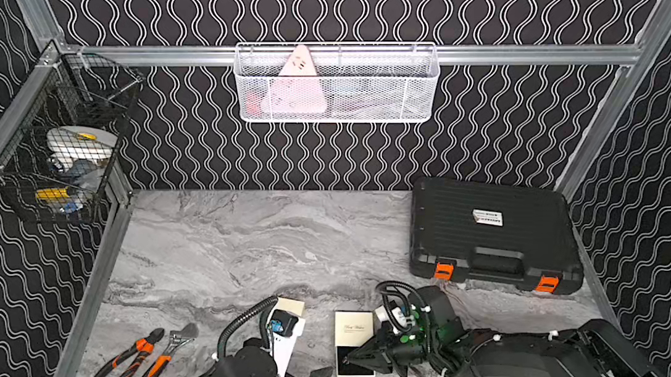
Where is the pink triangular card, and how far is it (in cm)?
(299, 90), 87.8 cm
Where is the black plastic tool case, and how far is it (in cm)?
(460, 231), 106.5 cm
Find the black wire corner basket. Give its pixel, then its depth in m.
(55, 158), 0.846 m
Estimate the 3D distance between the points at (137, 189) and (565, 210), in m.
1.097
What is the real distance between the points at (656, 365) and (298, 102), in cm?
88.9
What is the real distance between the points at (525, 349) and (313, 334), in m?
0.485
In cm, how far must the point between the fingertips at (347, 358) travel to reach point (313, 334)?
11.7
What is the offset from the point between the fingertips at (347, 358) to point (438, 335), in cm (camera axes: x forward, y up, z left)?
-13.2, 7.0, -14.1
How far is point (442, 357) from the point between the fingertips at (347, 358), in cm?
21.0
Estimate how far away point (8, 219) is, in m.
0.800
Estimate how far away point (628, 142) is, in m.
1.011
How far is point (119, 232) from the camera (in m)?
1.165
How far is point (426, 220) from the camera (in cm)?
109.6
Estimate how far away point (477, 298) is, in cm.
103.6
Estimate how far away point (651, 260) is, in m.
0.925
